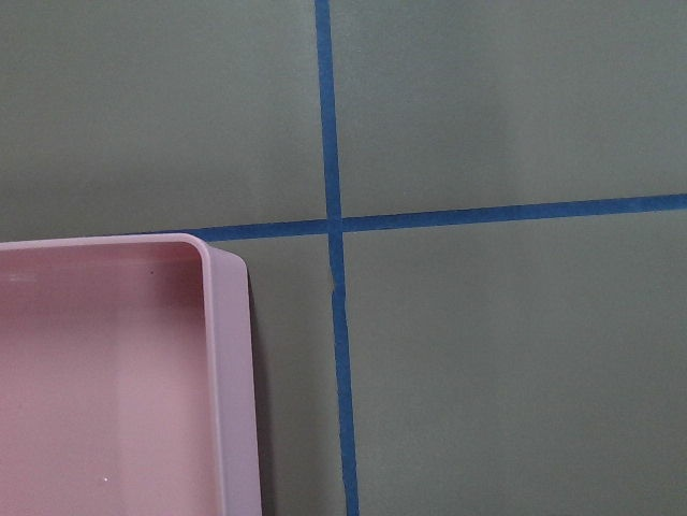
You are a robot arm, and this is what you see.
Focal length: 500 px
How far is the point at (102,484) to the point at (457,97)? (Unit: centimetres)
37.5 centimeters

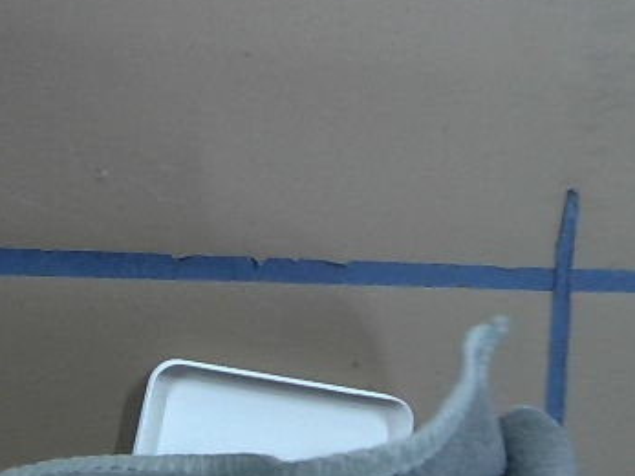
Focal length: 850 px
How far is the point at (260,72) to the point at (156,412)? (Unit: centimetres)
13.4 centimeters

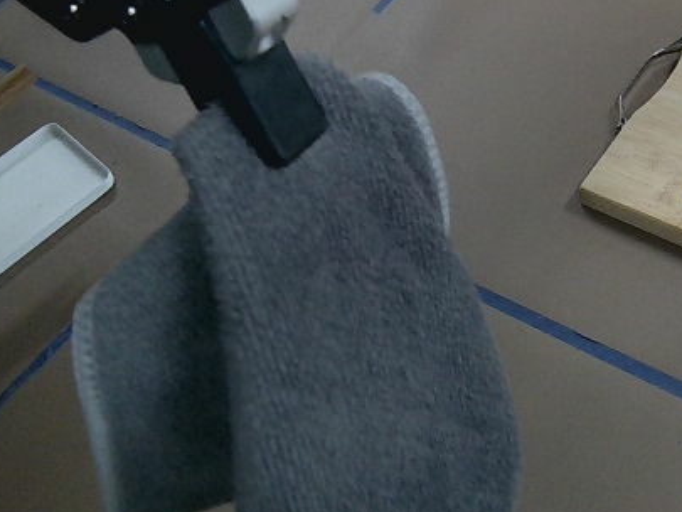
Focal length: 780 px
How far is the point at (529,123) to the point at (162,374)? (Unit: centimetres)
41.2 centimeters

